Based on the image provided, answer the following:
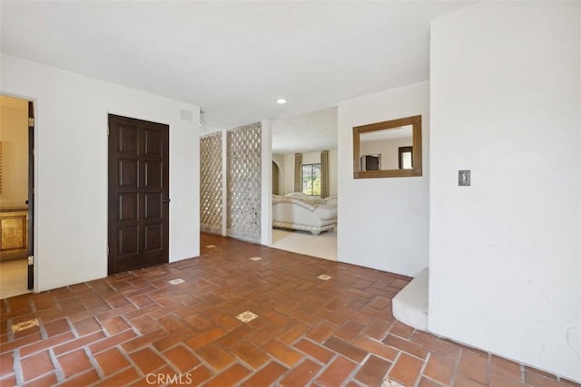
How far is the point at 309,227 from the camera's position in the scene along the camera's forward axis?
5.61 meters

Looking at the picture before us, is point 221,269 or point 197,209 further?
point 197,209

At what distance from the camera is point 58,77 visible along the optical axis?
2535mm

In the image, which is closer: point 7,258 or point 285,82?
point 285,82

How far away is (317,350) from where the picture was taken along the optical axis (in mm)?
1587

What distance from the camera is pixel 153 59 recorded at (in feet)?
7.60

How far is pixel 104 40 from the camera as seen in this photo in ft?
6.61

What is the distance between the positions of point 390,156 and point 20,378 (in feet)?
11.4

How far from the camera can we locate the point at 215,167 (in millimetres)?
5648

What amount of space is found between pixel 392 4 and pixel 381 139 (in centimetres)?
170

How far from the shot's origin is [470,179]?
1.64 meters

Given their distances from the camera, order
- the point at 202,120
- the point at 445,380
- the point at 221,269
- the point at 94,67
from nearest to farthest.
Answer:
the point at 445,380, the point at 94,67, the point at 221,269, the point at 202,120

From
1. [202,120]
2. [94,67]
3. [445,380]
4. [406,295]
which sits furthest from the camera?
[202,120]

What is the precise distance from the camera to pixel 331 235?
559 cm

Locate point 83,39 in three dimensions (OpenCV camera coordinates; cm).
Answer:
(-164, -122, 201)

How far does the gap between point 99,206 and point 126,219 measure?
33 centimetres

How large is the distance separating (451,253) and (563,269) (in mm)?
518

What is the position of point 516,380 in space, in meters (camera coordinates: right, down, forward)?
(1.21, 1.01, 1.36)

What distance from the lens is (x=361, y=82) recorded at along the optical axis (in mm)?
2834

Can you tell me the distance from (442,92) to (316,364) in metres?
1.92

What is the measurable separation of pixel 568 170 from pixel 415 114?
1723mm

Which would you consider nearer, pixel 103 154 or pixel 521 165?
pixel 521 165

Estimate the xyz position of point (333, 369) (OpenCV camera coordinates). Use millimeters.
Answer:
(243, 991, 1425)
